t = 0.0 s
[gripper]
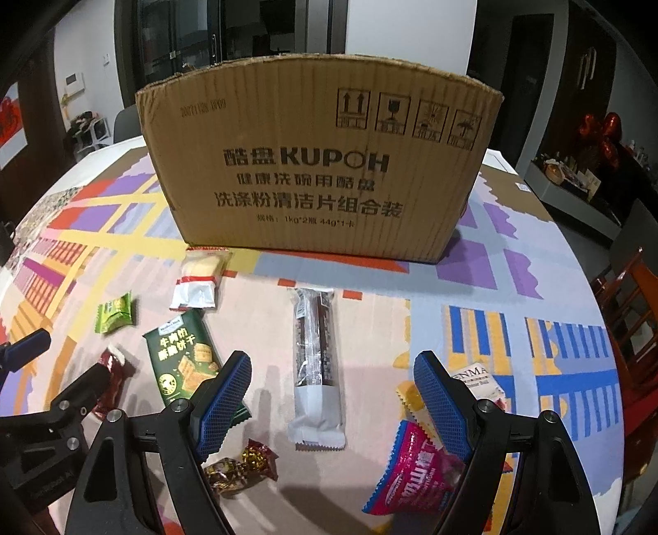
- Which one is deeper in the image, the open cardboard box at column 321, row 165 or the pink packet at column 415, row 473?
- the open cardboard box
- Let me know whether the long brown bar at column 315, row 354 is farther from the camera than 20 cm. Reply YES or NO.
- NO
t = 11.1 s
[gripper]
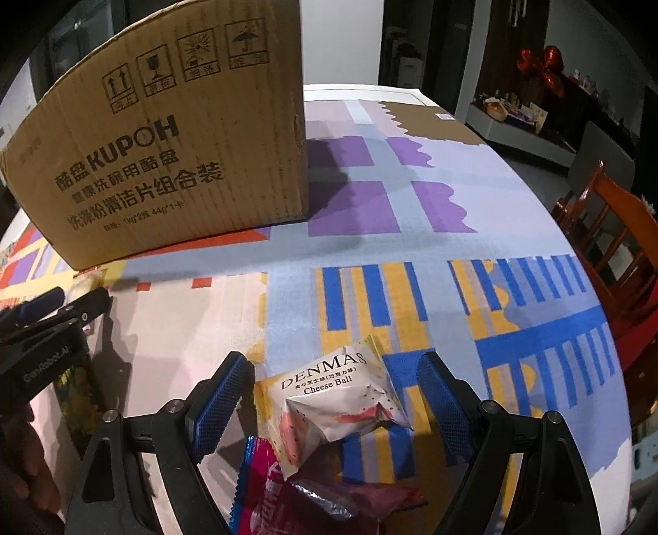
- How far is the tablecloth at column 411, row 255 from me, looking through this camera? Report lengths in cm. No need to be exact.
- ~16 cm
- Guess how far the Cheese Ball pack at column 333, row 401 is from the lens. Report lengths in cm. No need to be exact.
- ~8 cm
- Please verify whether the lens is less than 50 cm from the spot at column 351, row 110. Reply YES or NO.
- YES
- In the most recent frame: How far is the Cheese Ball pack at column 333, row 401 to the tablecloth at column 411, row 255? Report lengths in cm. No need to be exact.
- ~11 cm
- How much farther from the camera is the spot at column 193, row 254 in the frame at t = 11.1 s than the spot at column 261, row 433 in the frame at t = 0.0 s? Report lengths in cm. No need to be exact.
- 3 cm
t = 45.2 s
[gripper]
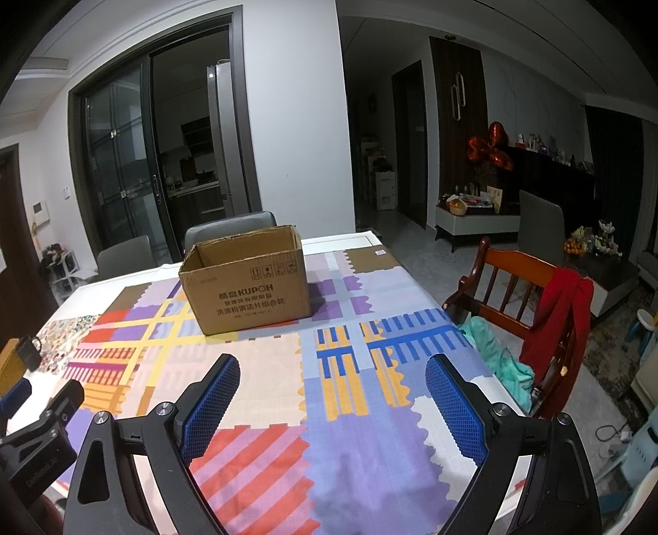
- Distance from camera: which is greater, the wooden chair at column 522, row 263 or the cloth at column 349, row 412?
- the wooden chair
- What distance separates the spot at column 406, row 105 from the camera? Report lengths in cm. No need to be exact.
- ~274 cm
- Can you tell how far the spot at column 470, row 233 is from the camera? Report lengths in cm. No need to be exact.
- ~225 cm
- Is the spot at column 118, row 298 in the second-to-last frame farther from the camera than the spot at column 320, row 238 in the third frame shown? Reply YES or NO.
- NO
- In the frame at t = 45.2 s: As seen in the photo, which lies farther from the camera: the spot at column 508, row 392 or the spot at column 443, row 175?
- the spot at column 443, row 175
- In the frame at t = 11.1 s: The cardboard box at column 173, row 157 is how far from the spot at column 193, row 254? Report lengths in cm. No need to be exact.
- ~7 cm
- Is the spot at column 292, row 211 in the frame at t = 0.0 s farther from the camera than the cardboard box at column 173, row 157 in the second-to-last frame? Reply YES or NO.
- YES
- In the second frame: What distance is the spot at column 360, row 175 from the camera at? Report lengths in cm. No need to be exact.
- ~20 cm
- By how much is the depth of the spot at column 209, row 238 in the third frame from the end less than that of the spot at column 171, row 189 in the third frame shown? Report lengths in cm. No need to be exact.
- 299 cm
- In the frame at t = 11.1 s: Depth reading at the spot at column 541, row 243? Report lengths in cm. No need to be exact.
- ~17 cm
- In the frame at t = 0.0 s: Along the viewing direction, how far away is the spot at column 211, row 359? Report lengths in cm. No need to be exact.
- ~14 cm
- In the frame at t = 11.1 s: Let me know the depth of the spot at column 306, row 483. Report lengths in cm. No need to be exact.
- ~7 cm
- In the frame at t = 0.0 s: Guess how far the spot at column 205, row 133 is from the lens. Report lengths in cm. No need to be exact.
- ~12 cm
